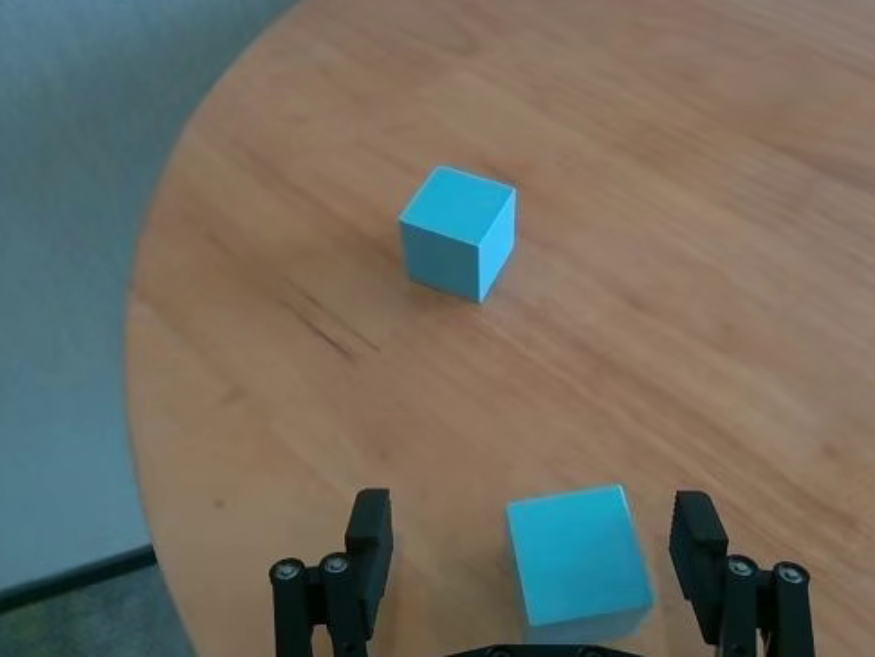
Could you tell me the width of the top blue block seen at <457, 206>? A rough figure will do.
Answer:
about 1 inch
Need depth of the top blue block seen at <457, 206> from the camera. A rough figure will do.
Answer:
about 9 inches
